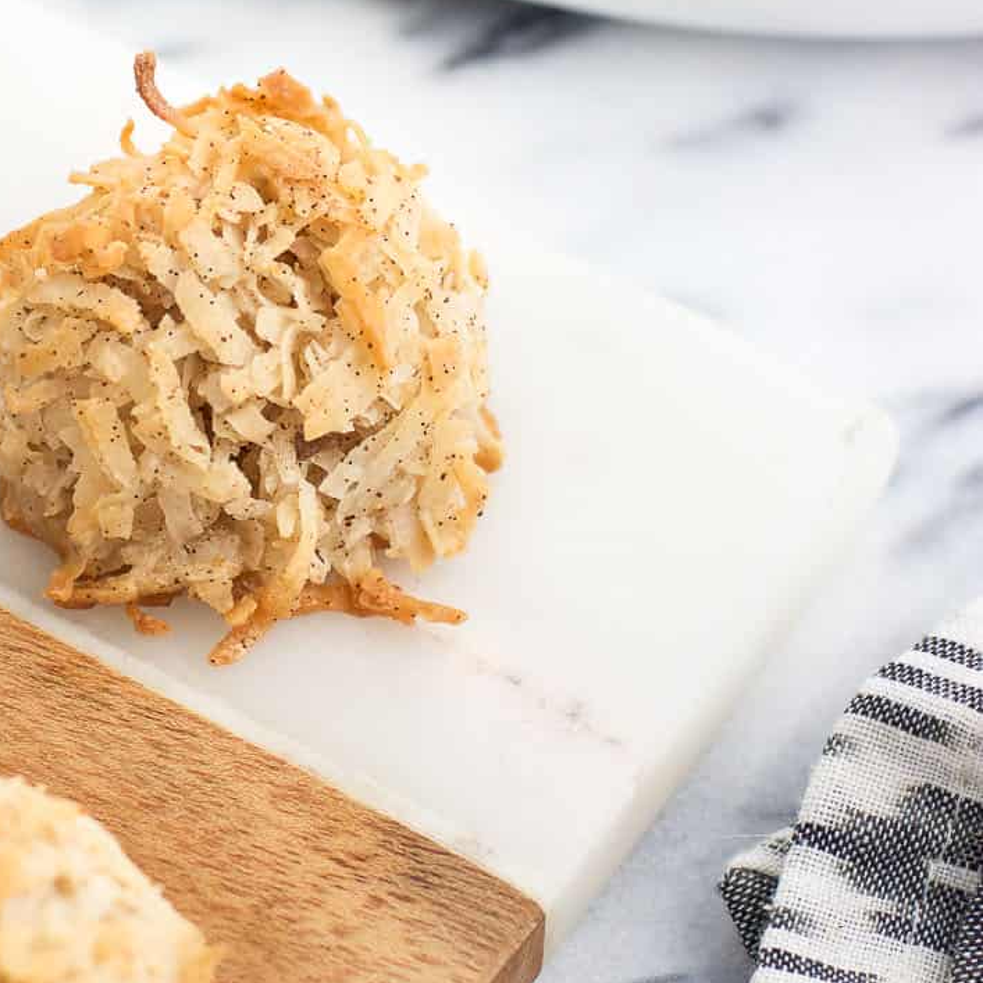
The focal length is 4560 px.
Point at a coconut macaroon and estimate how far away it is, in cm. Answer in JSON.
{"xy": [237, 373], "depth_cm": 37.7}
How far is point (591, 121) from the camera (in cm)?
47.3
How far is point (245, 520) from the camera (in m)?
0.38
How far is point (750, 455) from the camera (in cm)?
40.0
